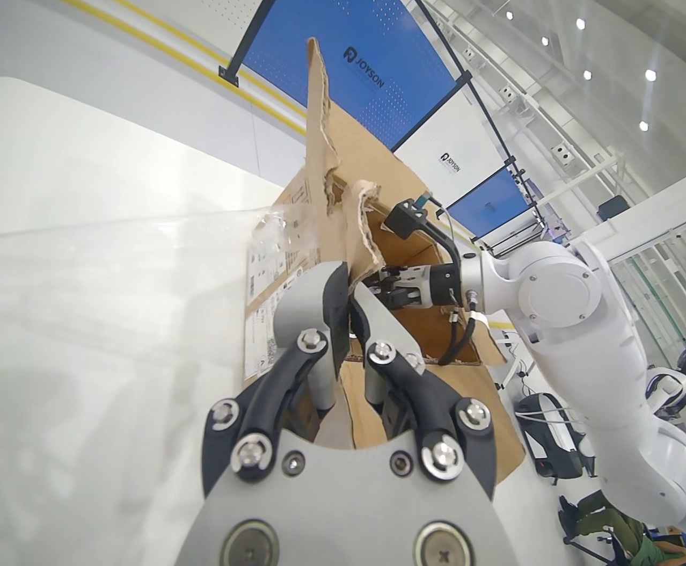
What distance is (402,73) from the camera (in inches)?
74.48

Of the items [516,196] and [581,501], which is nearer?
[581,501]

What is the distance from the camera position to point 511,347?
3064 millimetres

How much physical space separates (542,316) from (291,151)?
1.888m

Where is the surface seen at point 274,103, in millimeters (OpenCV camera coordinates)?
(-520, -1346, 1884)

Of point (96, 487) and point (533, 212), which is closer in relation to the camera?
point (96, 487)

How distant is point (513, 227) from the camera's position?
14.853 feet

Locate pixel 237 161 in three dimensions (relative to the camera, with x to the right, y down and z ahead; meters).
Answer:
(-0.566, -0.650, 1.366)

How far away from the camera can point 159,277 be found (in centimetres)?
28.9

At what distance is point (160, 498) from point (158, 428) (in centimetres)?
5.5

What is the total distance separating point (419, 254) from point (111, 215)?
469 millimetres

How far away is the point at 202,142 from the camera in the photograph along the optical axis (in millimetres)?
1256

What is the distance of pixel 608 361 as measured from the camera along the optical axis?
24.8 cm

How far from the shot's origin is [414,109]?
85.36 inches

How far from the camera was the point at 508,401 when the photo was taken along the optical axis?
2.333m

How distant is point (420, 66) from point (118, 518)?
260.4 cm

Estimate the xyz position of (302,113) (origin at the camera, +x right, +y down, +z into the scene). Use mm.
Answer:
(-331, -1375, 2047)

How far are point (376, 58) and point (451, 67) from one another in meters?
0.654

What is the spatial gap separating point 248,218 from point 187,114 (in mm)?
1307

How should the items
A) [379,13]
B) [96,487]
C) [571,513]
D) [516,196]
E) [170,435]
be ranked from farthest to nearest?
[516,196] > [571,513] > [379,13] > [170,435] > [96,487]

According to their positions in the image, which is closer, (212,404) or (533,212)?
(212,404)

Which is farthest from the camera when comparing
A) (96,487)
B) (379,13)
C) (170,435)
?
(379,13)

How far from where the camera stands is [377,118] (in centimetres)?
217.9
